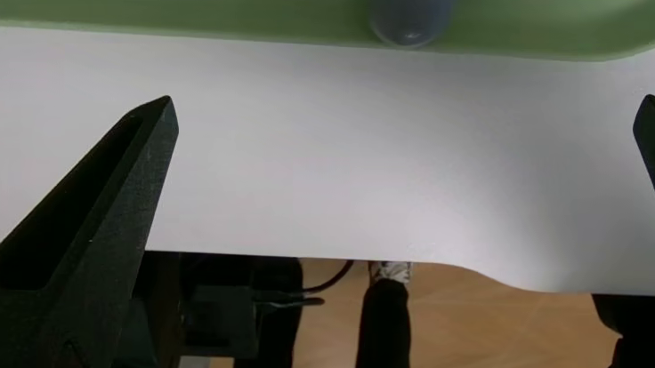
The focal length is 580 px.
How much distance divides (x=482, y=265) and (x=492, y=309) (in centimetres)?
167.1

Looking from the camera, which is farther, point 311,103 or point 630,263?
point 630,263

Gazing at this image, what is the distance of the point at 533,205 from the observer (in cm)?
23.6

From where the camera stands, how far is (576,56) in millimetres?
164

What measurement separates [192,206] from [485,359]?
2072mm

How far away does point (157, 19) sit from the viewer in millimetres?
161

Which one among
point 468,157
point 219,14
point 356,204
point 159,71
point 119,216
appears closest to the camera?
point 119,216

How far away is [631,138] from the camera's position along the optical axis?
20.5 cm

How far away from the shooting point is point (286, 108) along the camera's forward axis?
0.203 meters

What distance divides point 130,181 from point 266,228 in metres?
0.155

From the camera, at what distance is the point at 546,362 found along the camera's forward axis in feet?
6.951

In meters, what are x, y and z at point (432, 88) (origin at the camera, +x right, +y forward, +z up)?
(0.036, 0.192, 0.032)

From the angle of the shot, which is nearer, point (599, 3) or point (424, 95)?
point (599, 3)

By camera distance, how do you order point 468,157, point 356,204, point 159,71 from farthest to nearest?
point 356,204
point 468,157
point 159,71

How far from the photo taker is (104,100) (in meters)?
0.202

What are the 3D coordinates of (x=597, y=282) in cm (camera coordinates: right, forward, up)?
(13.1, 27.9, -4.8)

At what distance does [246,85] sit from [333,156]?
0.146 ft

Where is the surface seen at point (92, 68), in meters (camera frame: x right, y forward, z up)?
(-0.077, 0.191, 0.038)

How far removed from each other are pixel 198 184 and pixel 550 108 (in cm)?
13.7

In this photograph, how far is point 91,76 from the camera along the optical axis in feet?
0.634

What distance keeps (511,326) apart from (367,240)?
5.995ft

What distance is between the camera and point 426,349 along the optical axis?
2.070 m

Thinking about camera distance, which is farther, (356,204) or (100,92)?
(356,204)
